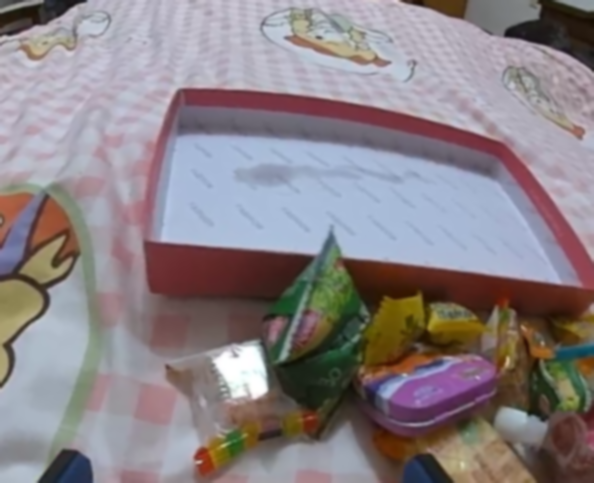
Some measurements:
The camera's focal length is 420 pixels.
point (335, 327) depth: 15.6 centimetres
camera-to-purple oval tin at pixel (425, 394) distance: 14.4 centimetres
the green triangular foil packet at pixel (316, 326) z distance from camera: 15.2 centimetres
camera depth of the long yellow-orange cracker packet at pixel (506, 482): 13.1 centimetres
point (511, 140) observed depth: 45.8 centimetres
